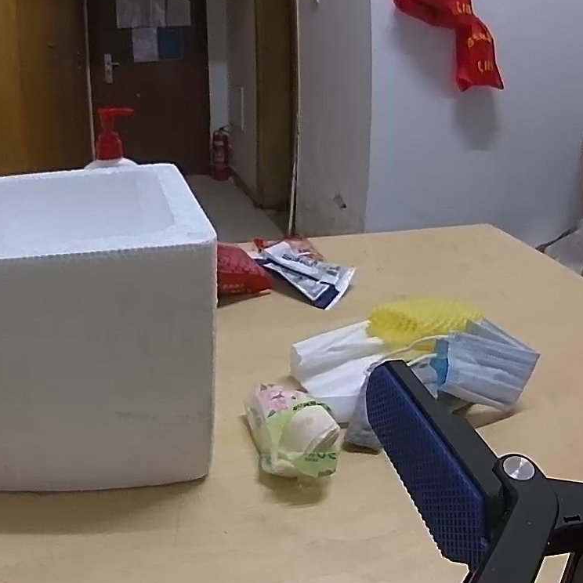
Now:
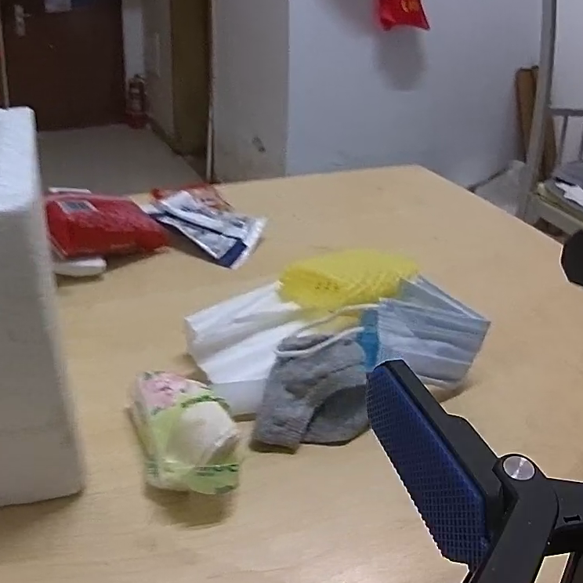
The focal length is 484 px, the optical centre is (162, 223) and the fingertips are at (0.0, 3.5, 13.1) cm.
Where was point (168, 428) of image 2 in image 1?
[281, 426]
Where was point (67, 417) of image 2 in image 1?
[212, 409]
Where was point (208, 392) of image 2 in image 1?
[313, 399]
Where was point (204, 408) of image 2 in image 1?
[311, 410]
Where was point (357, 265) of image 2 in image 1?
[432, 309]
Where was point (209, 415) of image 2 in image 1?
[316, 415]
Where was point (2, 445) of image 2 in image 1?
[156, 430]
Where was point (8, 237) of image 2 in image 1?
[196, 263]
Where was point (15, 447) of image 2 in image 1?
[165, 431]
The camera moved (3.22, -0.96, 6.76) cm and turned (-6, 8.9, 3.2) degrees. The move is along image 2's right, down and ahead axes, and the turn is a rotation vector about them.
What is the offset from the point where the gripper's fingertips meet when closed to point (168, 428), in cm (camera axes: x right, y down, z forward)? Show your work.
In image 1: (281, 426)
Lens distortion: too large to triangulate
Depth ≈ 22.7 cm
Right of the camera ≈ 0.3 cm
Down from the camera ≈ 10.3 cm
Offset = (right, down, depth) - fingertips = (0.3, 10.3, 22.7) - (0.0, 3.5, 13.1) = (0.3, 6.8, 9.6) cm
Would the fingertips close on that exact spot? no
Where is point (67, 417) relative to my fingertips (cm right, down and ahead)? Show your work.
In image 1: (212, 409)
Lens distortion: too large to triangulate
Depth ≈ 19.1 cm
Right of the camera ≈ -4.0 cm
Down from the camera ≈ 8.2 cm
Offset = (right, down, depth) - fingertips = (-4.0, 8.2, 19.1) - (0.0, 3.5, 13.1) = (-4.0, 4.7, 6.0) cm
Would the fingertips close on that exact spot? no
